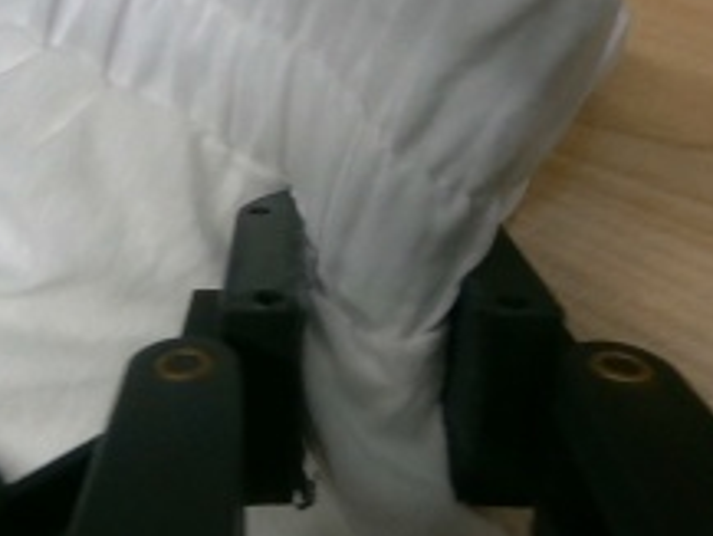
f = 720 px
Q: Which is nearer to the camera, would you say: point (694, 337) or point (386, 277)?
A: Point (386, 277).
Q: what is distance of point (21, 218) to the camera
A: 9.9 cm.
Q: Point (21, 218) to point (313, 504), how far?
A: 5.7 cm.
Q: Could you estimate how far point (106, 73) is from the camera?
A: 11.2 cm.
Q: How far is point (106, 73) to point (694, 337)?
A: 10.0 cm.
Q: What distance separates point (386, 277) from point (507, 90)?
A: 2.5 cm.
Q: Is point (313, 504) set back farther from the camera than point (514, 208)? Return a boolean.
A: False
